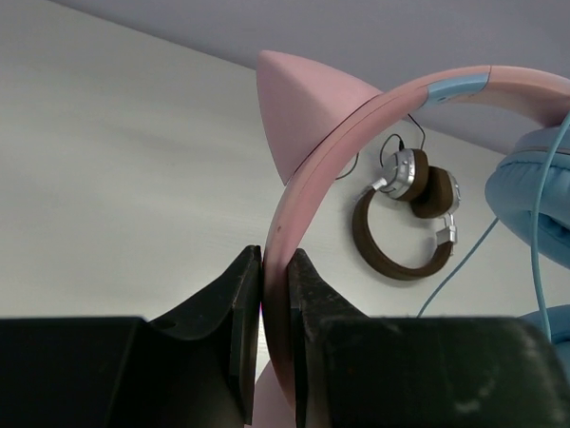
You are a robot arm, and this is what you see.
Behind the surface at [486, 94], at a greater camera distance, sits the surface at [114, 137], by 32.2 cm.
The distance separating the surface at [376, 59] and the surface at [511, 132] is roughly 32.9 cm.
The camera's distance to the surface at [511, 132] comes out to 70.6 cm.
